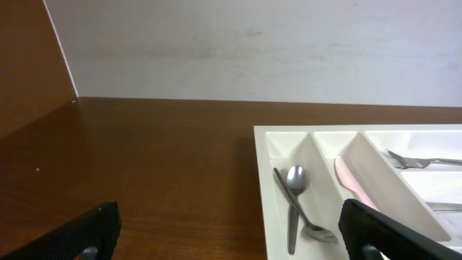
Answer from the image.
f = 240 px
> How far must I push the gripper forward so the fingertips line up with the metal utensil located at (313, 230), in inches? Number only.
5.0
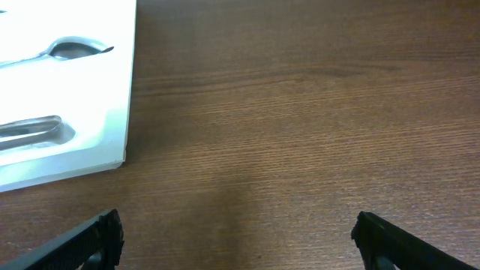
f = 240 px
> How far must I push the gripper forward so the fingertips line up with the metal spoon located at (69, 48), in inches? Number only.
8.6
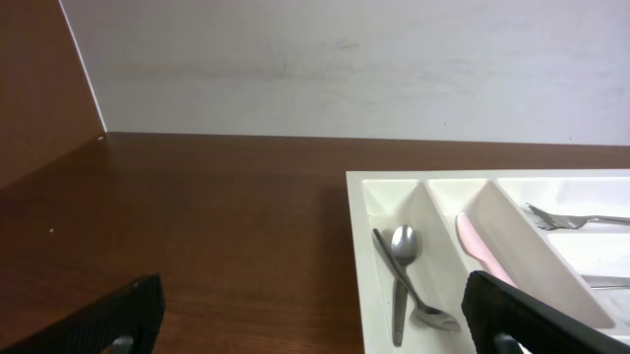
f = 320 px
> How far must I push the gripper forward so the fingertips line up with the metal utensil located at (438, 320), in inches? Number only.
4.8
